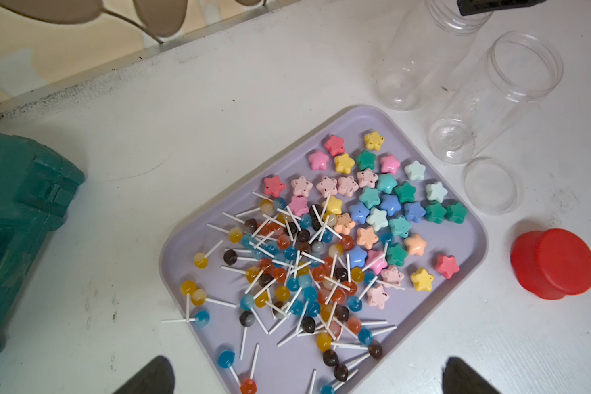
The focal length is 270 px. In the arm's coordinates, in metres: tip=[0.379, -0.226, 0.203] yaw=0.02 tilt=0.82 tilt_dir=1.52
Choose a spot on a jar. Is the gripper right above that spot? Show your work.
Jar: pixel (435, 36)
Spot straight below the gripper: (295, 341)
Error right in the image ≈ 0.129 m
Error up in the image ≈ 0.261 m
Image right, in the arm's axes = (cos(yaw), sin(yaw)) = (cos(0.02), sin(0.02)) = (1.000, 0.020)
Image up, in the arm's axes = (-sin(yaw), cos(yaw)) = (-0.020, 1.000)
Move = error right × image right + error up × image up = 0.129 × (1.000, 0.020) + 0.261 × (-0.020, 1.000) = (0.124, 0.264) m
Target = tip + move = (0.379, -0.226) + (0.124, 0.264) = (0.503, 0.038) m
Distance to move = √(0.124² + 0.264²) = 0.292 m
Lined up (within 0.02 m)? 0.292 ≥ 0.02, so no
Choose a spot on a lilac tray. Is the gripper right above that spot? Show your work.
Lilac tray: pixel (284, 366)
Spot straight below the gripper: (295, 341)
Error right in the image ≈ -0.010 m
Error up in the image ≈ -0.022 m
Image right, in the arm's axes = (cos(yaw), sin(yaw)) = (cos(0.02), sin(0.02)) = (1.000, 0.020)
Image up, in the arm's axes = (-sin(yaw), cos(yaw)) = (-0.020, 1.000)
Move = error right × image right + error up × image up = -0.010 × (1.000, 0.020) + (-0.022) × (-0.020, 1.000) = (-0.010, -0.022) m
Target = tip + move = (0.379, -0.226) + (-0.010, -0.022) = (0.369, -0.248) m
Distance to move = √((-0.010)² + (-0.022)²) = 0.024 m
Lined up (within 0.02 m)? 0.024 ≥ 0.02, so no
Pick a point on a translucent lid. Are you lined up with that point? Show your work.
Translucent lid: pixel (493, 190)
Spot straight below the gripper: (295, 341)
Error right in the image ≈ 0.238 m
Error up in the image ≈ 0.157 m
Image right, in the arm's axes = (cos(yaw), sin(yaw)) = (cos(0.02), sin(0.02)) = (1.000, 0.020)
Image up, in the arm's axes = (-sin(yaw), cos(yaw)) = (-0.020, 1.000)
Move = error right × image right + error up × image up = 0.238 × (1.000, 0.020) + 0.157 × (-0.020, 1.000) = (0.235, 0.162) m
Target = tip + move = (0.379, -0.226) + (0.235, 0.162) = (0.614, -0.064) m
Distance to move = √(0.235² + 0.162²) = 0.285 m
Lined up (within 0.02 m)? 0.285 ≥ 0.02, so no
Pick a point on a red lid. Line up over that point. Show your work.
Red lid: pixel (564, 254)
Spot straight below the gripper: (295, 341)
Error right in the image ≈ 0.277 m
Error up in the image ≈ 0.077 m
Image right, in the arm's axes = (cos(yaw), sin(yaw)) = (cos(0.02), sin(0.02)) = (1.000, 0.020)
Image up, in the arm's axes = (-sin(yaw), cos(yaw)) = (-0.020, 1.000)
Move = error right × image right + error up × image up = 0.277 × (1.000, 0.020) + 0.077 × (-0.020, 1.000) = (0.275, 0.083) m
Target = tip + move = (0.379, -0.226) + (0.275, 0.083) = (0.654, -0.143) m
Distance to move = √(0.275² + 0.083²) = 0.287 m
Lined up before moving (within 0.02 m)? 0.287 ≥ 0.02, so no
